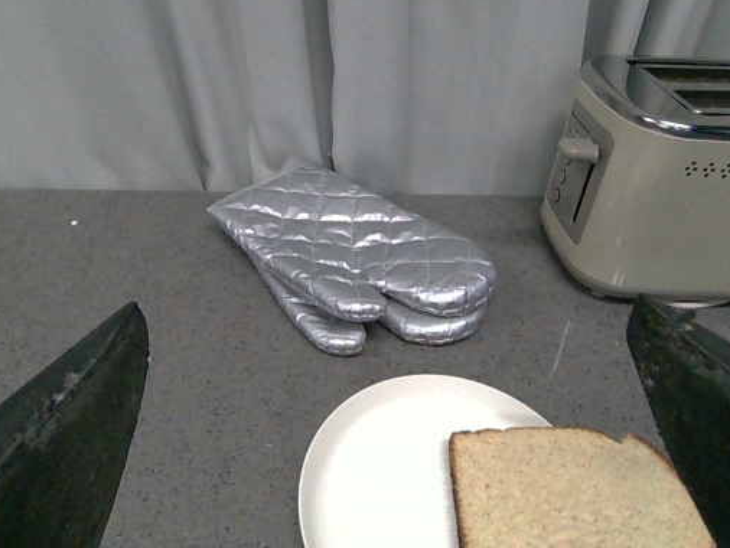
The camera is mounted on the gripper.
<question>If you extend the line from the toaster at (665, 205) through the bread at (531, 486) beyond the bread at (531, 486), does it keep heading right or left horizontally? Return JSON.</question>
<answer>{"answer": "left"}</answer>
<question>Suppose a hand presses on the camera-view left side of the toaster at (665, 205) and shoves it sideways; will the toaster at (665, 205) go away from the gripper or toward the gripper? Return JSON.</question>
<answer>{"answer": "away from the gripper"}</answer>
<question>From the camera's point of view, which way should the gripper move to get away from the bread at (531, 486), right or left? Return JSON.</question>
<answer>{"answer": "left"}</answer>
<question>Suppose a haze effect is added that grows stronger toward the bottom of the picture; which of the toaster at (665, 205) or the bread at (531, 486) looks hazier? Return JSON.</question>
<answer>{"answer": "the bread"}</answer>
